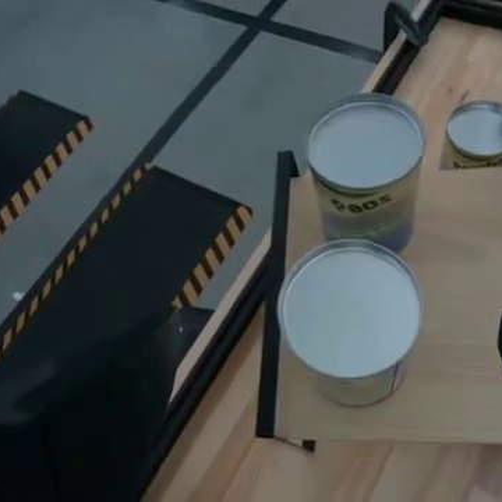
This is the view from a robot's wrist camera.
What would it take, sideways and vertically, for the arm to point at the tomato-labelled can at (484, 130), in cm? Reply in plain English.
Needs 15.5 centimetres right and 2.1 centimetres up to point at the tomato-labelled can at (484, 130).
fingertips to the tomato-labelled can at (484, 130), forward component along the gripper's pointing direction only, in cm? Tell me briefly.
About 34.8 centimetres along the axis.
